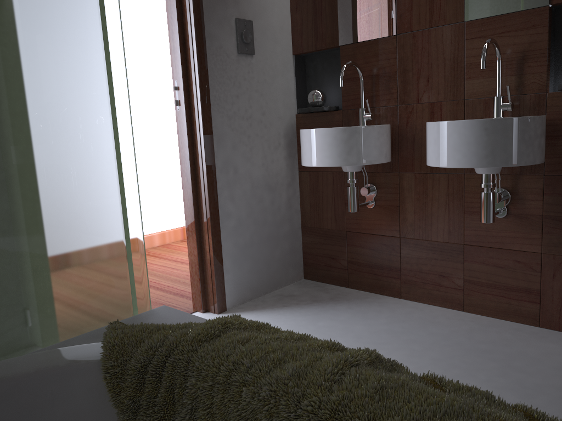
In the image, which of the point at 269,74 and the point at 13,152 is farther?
the point at 269,74

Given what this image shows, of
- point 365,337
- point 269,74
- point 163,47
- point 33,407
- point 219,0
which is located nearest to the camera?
point 33,407

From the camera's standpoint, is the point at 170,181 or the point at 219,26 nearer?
the point at 219,26

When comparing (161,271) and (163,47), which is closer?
(161,271)

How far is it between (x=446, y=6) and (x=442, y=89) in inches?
13.3

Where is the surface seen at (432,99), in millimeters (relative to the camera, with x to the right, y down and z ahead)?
(674, -496, 2170)

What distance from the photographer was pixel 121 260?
3.74 feet

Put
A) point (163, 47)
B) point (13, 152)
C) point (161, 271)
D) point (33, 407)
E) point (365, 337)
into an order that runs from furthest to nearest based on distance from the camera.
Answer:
point (163, 47), point (161, 271), point (365, 337), point (13, 152), point (33, 407)

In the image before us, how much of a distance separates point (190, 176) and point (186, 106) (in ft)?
1.07

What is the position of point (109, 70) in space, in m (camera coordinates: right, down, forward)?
(-0.38, -0.31, 1.09)

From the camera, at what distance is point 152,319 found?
1.12 m

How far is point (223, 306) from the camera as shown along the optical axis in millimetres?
2397

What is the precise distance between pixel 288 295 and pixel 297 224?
0.42m

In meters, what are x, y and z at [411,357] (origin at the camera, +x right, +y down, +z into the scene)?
(0.49, 0.55, 1.82)

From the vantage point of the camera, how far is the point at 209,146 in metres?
2.27

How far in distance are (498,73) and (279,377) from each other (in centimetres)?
168

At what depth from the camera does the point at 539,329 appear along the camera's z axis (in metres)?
2.01

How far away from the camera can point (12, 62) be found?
0.94 m

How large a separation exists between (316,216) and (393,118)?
0.71 metres

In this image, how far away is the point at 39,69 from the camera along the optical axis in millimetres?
977

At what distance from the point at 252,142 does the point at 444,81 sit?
95 cm

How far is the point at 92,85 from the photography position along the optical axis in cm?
106

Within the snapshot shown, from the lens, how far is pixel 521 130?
5.39ft
